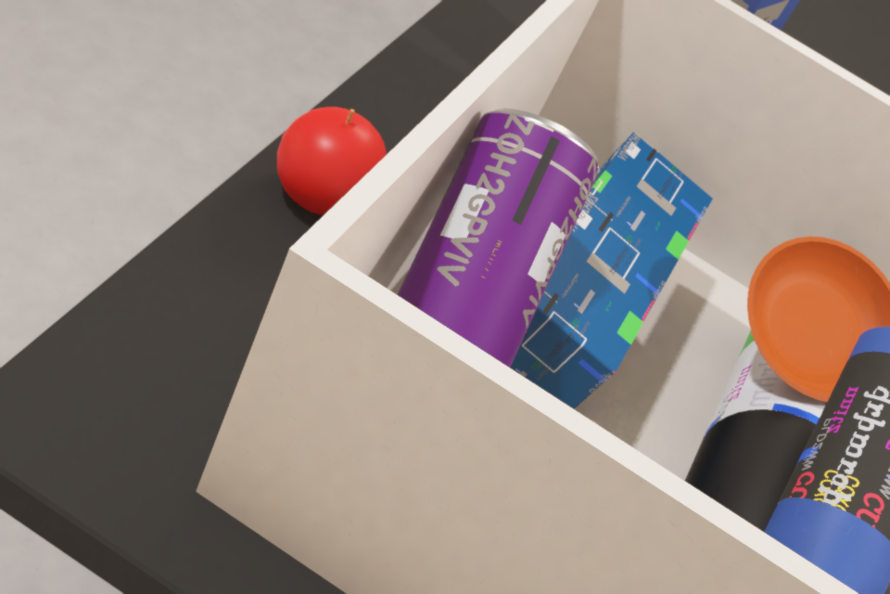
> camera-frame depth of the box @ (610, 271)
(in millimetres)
696 millimeters
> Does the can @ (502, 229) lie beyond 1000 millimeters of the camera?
Nope
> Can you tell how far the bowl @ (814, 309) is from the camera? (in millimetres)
691 millimeters
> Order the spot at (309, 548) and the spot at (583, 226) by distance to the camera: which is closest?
The spot at (309, 548)
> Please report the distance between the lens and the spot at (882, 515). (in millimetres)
542 millimeters
